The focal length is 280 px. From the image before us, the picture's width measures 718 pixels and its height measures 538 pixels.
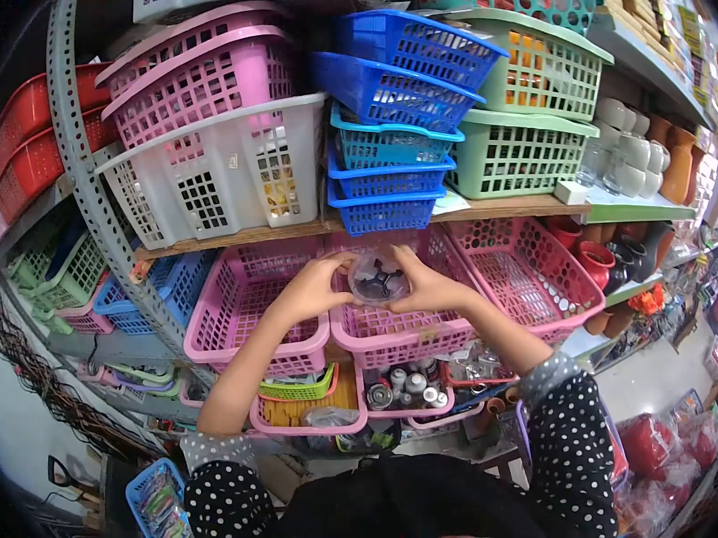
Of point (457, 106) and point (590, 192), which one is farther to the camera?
point (590, 192)

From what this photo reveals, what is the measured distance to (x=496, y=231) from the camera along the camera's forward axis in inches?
31.63

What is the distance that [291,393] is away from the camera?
626 mm

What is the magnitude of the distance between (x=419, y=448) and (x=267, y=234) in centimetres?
146.9

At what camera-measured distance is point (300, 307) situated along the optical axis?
1.170 ft

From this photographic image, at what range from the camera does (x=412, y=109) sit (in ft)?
0.689

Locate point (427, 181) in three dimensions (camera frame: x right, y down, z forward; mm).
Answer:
(72, -94, 278)

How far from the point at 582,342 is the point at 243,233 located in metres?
1.424

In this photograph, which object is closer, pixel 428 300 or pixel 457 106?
pixel 457 106

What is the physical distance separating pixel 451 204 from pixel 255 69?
0.314 metres

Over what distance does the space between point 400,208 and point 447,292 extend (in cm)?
13.0

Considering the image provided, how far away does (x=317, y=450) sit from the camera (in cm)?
104.0

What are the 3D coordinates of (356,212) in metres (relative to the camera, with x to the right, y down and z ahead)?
(-0.003, -0.063, 0.301)

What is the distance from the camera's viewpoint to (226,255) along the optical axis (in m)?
0.738

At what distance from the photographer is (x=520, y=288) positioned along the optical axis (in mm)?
691

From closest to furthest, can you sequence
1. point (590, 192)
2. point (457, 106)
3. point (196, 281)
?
point (457, 106)
point (590, 192)
point (196, 281)

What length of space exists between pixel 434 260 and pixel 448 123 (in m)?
0.597

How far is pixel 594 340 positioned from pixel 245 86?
1.562 meters

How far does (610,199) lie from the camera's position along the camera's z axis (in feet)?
1.393

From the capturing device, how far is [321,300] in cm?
37.3

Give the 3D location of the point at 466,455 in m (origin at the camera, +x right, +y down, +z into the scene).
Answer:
(0.597, 1.067, 1.211)

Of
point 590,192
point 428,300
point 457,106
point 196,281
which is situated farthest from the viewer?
point 196,281

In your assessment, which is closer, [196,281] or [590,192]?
[590,192]
